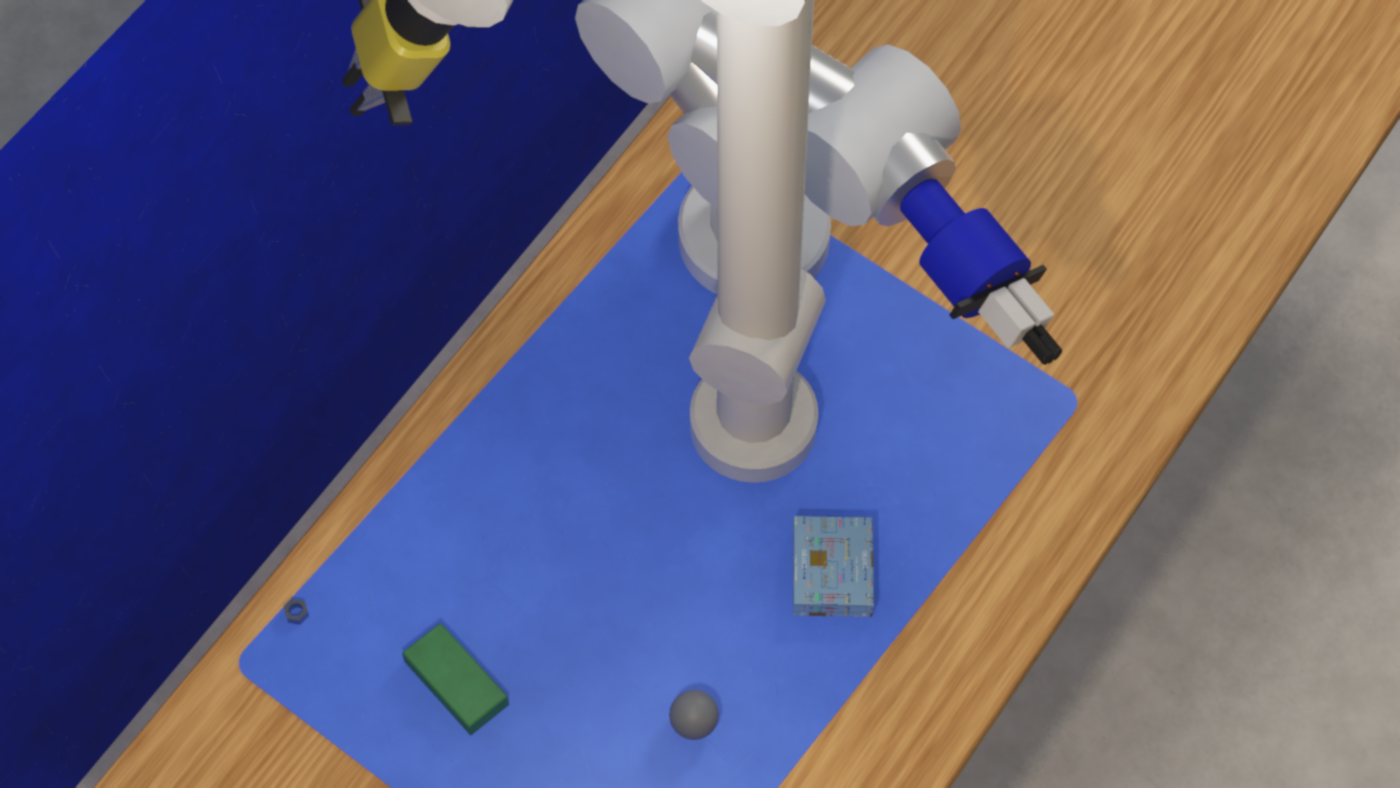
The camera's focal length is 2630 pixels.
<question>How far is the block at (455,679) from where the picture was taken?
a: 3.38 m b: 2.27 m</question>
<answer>b: 2.27 m</answer>
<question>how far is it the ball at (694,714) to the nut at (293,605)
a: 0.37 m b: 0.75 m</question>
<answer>a: 0.37 m</answer>
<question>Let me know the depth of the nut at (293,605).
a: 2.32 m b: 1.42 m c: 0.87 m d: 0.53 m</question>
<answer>a: 2.32 m</answer>
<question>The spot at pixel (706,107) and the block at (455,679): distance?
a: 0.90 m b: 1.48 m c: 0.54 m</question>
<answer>c: 0.54 m</answer>
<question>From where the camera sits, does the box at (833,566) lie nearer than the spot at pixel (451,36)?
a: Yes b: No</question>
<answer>a: Yes</answer>
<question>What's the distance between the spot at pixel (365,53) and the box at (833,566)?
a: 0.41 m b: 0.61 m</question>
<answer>b: 0.61 m</answer>
